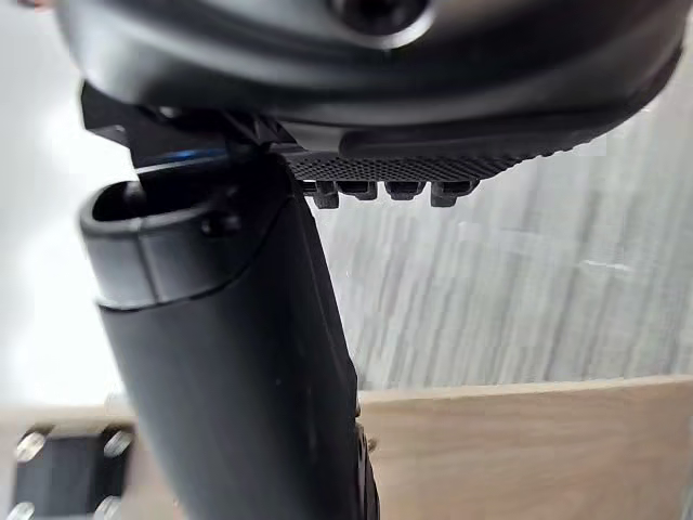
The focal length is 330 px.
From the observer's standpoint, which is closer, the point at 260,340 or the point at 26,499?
the point at 260,340

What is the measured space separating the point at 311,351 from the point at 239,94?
45mm

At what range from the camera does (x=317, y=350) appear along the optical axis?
6.4cm

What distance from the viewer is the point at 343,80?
4.4 cm

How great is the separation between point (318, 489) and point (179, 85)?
0.246 ft

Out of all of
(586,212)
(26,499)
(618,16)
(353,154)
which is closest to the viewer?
(618,16)

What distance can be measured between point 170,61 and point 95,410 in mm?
157

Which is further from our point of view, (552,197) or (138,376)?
(552,197)

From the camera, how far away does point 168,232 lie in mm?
46

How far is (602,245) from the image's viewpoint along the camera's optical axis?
71.9 cm

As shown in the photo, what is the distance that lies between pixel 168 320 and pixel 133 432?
125mm

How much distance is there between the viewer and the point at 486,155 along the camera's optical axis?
2.40 inches

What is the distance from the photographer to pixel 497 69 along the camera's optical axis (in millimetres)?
42

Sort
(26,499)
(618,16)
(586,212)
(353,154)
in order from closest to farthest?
1. (618,16)
2. (353,154)
3. (26,499)
4. (586,212)

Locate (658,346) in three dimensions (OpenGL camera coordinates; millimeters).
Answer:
(577, -149, -613)

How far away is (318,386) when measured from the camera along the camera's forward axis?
6.4cm

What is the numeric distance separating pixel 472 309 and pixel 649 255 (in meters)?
0.367

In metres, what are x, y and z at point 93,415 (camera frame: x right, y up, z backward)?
(-0.110, -0.062, -0.136)

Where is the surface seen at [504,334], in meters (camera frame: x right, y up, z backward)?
(0.376, -0.169, -0.822)

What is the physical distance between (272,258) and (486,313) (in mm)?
858

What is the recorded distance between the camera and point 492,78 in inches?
1.69

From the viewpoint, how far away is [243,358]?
0.053 metres

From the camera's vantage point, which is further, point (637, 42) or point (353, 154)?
point (353, 154)
